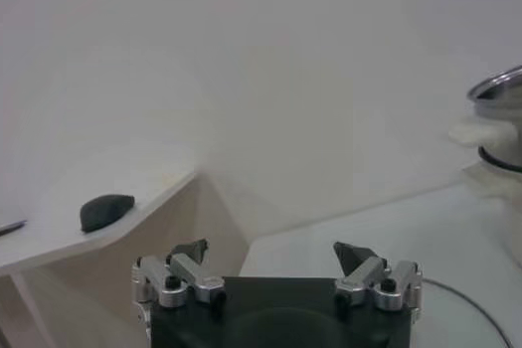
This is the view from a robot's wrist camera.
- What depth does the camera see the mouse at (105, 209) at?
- 481 millimetres.
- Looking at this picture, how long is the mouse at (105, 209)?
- 90 millimetres.
